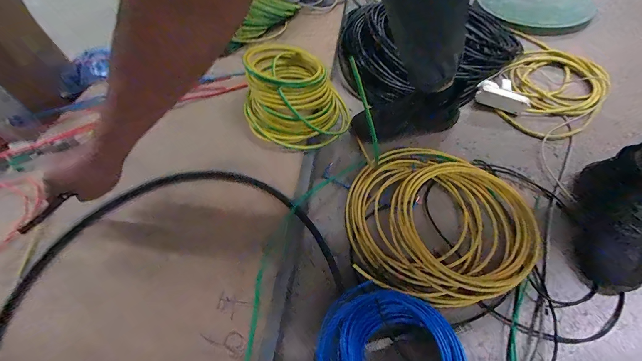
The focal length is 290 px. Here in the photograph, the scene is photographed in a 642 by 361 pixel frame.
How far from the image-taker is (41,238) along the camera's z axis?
19.99 inches

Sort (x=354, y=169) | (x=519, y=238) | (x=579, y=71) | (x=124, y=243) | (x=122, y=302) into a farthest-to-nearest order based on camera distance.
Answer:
(x=579, y=71), (x=354, y=169), (x=519, y=238), (x=124, y=243), (x=122, y=302)

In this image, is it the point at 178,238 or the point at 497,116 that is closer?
the point at 178,238

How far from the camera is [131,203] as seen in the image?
52.8 cm

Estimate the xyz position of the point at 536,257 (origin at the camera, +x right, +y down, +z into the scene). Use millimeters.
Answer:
(392, 140, 523)

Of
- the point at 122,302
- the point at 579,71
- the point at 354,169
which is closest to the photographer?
the point at 122,302

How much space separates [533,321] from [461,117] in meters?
0.50

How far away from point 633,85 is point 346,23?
96.0cm

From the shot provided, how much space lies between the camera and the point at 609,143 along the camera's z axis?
919 mm

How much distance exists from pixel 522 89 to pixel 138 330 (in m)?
1.03

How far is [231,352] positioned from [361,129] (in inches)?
21.44

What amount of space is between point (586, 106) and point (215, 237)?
3.179 ft

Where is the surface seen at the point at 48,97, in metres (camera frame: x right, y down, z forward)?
(-0.701, -0.215, 0.751)

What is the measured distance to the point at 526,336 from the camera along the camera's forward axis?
1.577 ft

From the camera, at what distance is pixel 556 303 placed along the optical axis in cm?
50.9

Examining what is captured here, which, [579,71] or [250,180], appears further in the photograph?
[579,71]

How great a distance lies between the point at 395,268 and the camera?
1.778 feet

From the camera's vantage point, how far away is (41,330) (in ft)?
1.36

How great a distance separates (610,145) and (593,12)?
461 millimetres

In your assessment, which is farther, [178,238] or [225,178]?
[225,178]

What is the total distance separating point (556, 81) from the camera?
852mm

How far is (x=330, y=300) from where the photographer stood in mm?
525

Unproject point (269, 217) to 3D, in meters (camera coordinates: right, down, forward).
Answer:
(-0.095, 0.067, 0.531)
